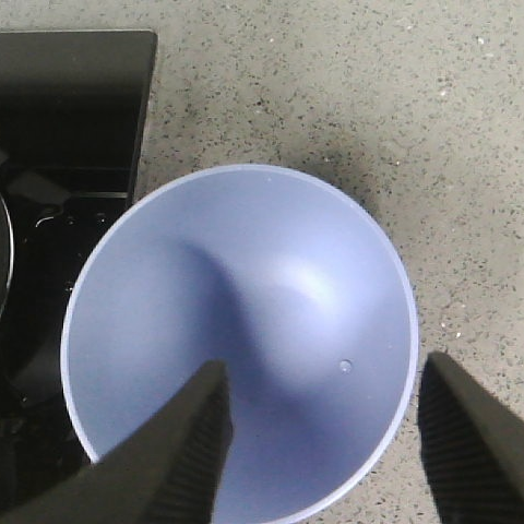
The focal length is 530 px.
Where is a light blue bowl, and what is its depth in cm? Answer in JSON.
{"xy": [250, 266], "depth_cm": 28.4}
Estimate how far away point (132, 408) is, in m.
0.242
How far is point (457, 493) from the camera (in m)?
0.092
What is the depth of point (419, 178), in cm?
30.6
